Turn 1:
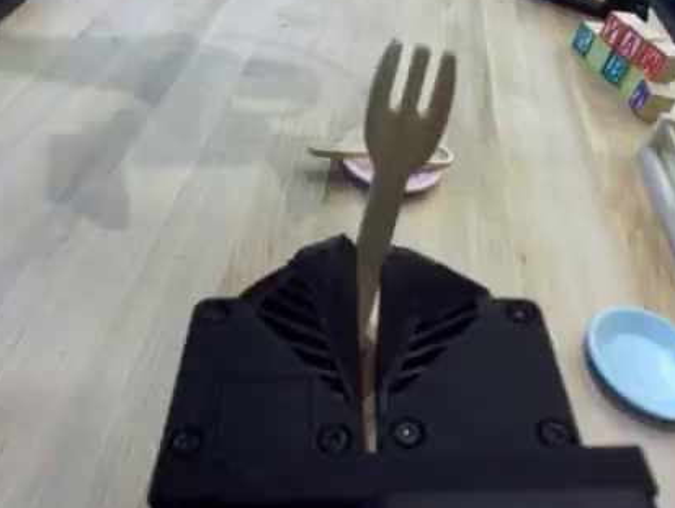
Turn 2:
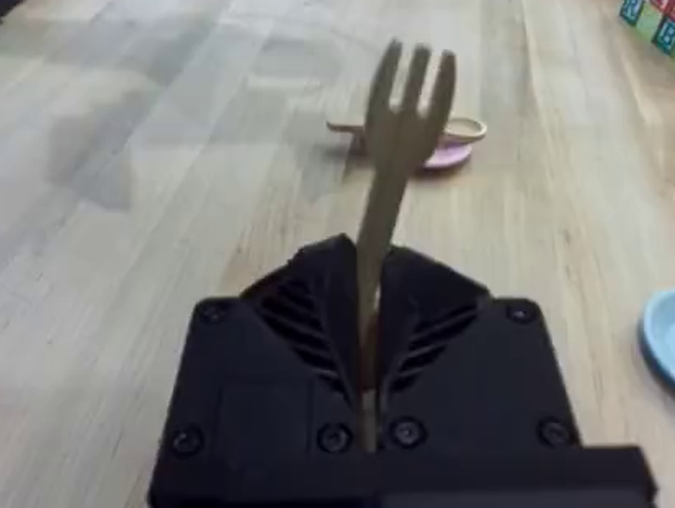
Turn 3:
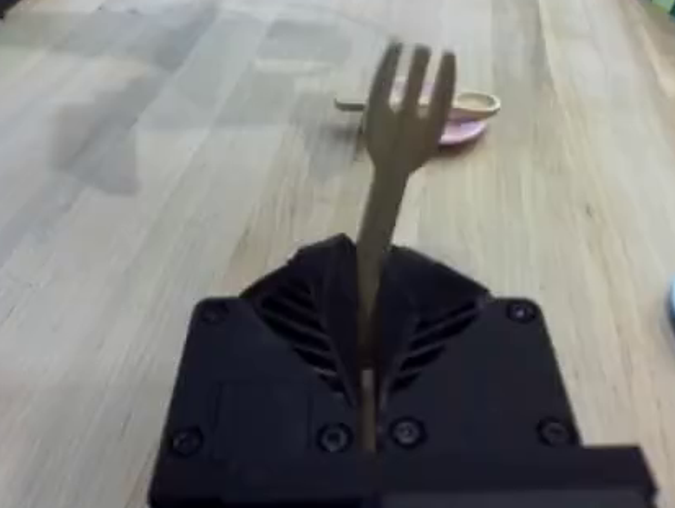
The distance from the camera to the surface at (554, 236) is 330 mm.
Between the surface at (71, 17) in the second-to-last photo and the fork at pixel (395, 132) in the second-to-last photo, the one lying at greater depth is the surface at (71, 17) in the second-to-last photo.
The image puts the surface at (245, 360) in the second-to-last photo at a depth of 132 mm.
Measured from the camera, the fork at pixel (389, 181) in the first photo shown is 177 mm away.
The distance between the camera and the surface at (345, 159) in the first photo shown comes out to 431 mm.
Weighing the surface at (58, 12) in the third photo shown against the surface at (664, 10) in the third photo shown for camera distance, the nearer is the surface at (58, 12) in the third photo shown.
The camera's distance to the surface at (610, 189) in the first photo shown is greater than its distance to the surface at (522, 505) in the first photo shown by 397 mm.
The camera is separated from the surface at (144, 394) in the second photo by 261 mm.
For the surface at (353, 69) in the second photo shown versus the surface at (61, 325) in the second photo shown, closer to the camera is the surface at (61, 325) in the second photo shown.
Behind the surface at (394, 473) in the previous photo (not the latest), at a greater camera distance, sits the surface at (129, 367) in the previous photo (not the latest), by 168 mm.
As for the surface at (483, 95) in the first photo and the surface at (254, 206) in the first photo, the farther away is the surface at (483, 95) in the first photo.
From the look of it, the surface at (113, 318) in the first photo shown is 318 mm from the camera.
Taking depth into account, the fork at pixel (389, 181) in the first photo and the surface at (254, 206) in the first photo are 231 mm apart.
